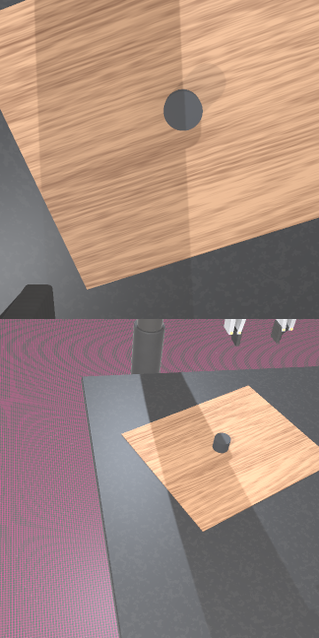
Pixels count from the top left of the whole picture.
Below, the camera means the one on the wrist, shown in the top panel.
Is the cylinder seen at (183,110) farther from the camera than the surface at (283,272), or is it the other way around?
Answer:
surface at (283,272)
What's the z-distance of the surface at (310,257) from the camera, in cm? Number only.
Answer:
39.9
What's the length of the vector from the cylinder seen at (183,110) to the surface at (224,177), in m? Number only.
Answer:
0.093
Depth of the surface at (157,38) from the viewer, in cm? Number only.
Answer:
34.3
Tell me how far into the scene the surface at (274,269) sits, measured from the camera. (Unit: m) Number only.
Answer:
0.405
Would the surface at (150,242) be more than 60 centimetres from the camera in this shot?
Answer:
No
